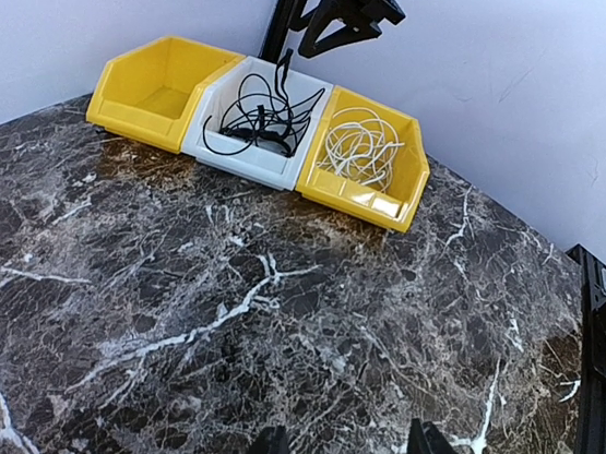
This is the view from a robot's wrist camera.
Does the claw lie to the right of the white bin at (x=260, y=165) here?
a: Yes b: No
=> a
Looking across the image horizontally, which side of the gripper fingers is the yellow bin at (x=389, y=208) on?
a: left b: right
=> b
